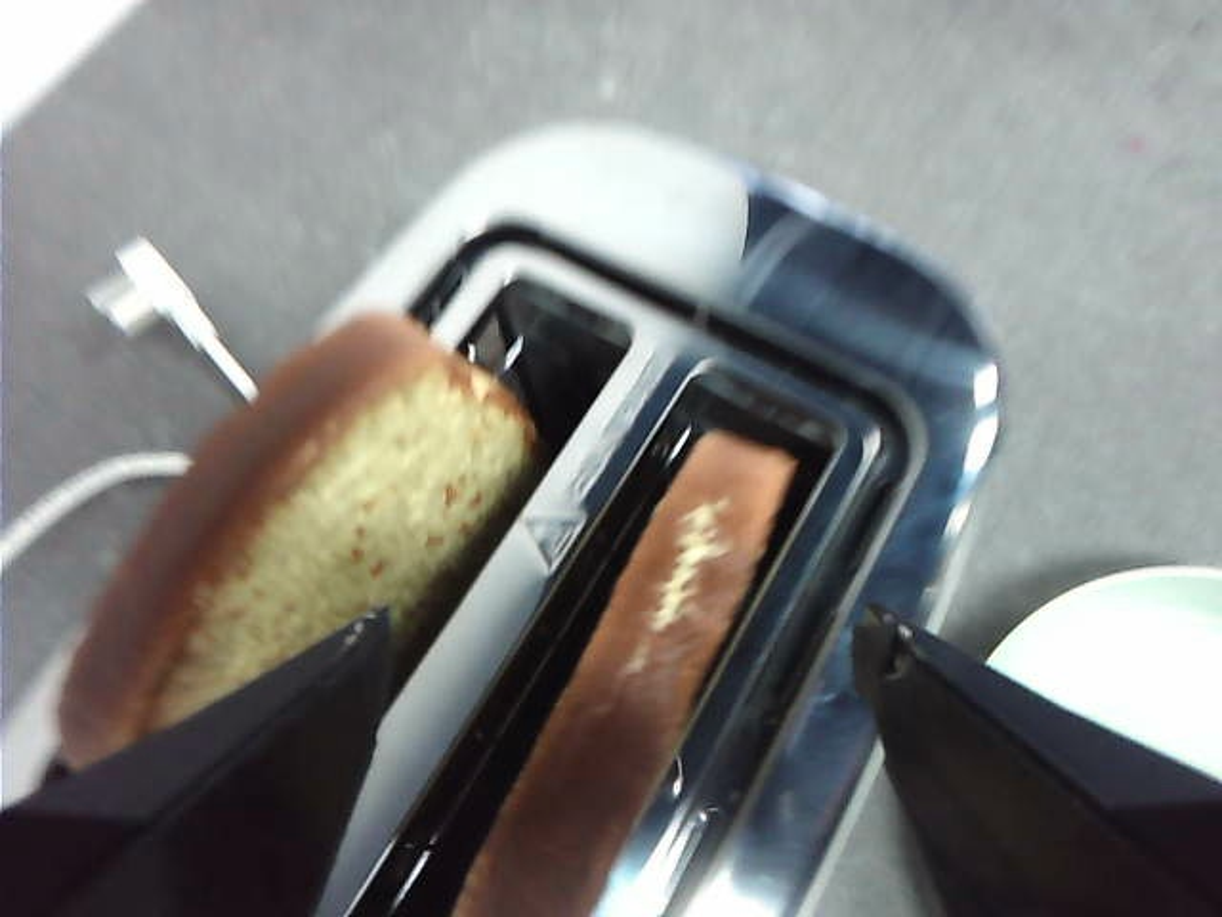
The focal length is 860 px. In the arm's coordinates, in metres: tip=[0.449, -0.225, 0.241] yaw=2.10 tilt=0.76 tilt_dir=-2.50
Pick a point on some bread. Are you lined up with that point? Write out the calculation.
Bread: pixel (600, 759)
Going straight down, the gripper lands at: (628, 641)
Gap right in the picture ≈ -0.003 m
Gap up in the picture ≈ -0.018 m
Picture right, in the arm's axes = (cos(yaw), sin(yaw)) = (cos(2.10), sin(2.10)) = (-0.505, 0.863)
Picture up, in the arm's axes = (-sin(yaw), cos(yaw)) = (-0.863, -0.505)
Move = gap right × picture right + gap up × picture up = -0.003 × (-0.505, 0.863) + (-0.018) × (-0.863, -0.505) = (0.017, 0.007) m
Target = tip + move = (0.449, -0.225) + (0.017, 0.007) = (0.466, -0.218) m
Length of the move = √(0.017² + 0.007²) = 0.018 m
Lined up (within 0.02 m)? 0.018 < 0.02, so yes
